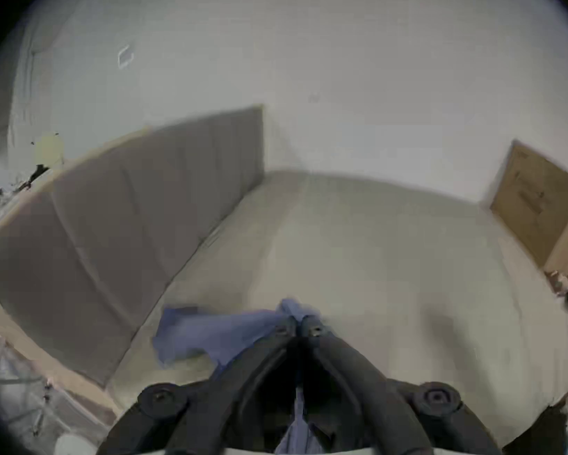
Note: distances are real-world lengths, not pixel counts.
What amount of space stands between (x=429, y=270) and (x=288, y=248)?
17.11 inches

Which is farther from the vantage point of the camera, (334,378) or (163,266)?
(163,266)

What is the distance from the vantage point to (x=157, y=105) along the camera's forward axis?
101.7cm

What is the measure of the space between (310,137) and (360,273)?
2.545 feet

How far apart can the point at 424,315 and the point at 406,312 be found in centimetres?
5.1

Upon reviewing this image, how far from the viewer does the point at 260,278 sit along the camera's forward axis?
496mm

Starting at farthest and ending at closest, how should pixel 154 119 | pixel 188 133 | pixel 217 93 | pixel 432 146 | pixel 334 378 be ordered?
1. pixel 154 119
2. pixel 217 93
3. pixel 432 146
4. pixel 188 133
5. pixel 334 378

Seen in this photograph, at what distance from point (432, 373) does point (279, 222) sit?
642mm

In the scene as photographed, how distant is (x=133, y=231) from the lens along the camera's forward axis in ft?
1.115

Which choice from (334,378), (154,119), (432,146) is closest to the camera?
(334,378)

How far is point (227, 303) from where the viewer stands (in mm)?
431

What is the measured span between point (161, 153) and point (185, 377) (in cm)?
48.3

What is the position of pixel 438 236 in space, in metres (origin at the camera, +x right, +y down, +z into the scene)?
(0.584, 0.027, 0.598)

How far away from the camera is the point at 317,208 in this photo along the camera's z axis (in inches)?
31.01

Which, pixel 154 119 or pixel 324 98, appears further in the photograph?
pixel 154 119

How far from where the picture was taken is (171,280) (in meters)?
0.463

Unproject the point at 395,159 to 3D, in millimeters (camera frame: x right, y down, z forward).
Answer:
(590, -374, 912)

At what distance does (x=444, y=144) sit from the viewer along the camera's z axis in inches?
30.33

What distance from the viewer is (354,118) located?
2.829 ft

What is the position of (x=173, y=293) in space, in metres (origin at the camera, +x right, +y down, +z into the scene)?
(-0.297, 0.169, 0.456)

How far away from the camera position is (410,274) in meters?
0.467

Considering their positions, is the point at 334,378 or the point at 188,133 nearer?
the point at 334,378

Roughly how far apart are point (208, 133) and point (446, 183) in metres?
1.223
